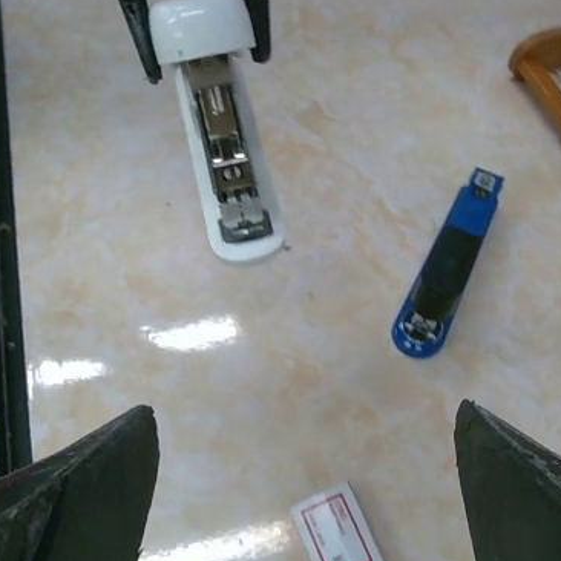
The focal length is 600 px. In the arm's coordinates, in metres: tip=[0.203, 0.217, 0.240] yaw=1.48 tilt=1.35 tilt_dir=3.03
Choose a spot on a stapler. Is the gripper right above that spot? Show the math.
Stapler: at (195, 36)
Spot straight below the gripper: (282, 550)
Gap right in the image: about -0.035 m
Gap up in the image: about 0.101 m
Image right, in the arm's axes = (cos(yaw), sin(yaw)) = (cos(1.48), sin(1.48)) = (0.091, 0.996)
Image up, in the arm's axes = (-sin(yaw), cos(yaw)) = (-0.996, 0.091)
Move = gap right * image right + gap up * image up = -0.035 * (0.091, 0.996) + 0.101 * (-0.996, 0.091) = (-0.104, -0.026) m
Goal = tip + move = (0.203, 0.217) + (-0.104, -0.026) = (0.099, 0.191) m
Distance to move = sqrt((-0.104)^2 + (-0.026)^2) = 0.107 m
Lined up (within 0.02 m)? 0.107 >= 0.02, so no
